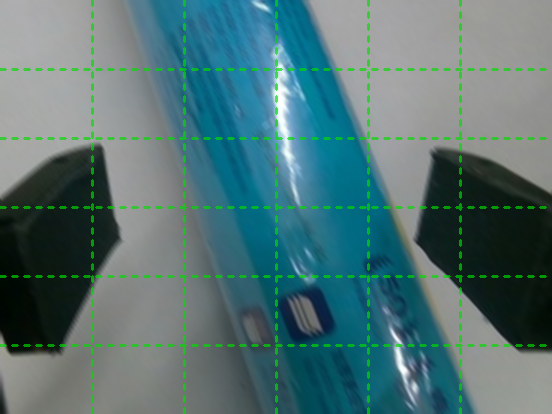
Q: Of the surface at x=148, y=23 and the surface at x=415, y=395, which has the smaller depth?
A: The surface at x=415, y=395 sits closer.
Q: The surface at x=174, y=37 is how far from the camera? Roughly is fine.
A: Close to 12cm.
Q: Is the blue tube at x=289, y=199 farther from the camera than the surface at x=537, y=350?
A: Yes
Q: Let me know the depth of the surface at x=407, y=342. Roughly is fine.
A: About 10cm from the camera.
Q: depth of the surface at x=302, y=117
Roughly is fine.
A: Close to 11cm.
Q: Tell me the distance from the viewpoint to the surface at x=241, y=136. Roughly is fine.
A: Somewhere near 11cm.
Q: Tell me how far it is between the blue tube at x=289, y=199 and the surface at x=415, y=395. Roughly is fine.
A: 6cm
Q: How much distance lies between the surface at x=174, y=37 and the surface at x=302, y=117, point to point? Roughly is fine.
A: 4cm
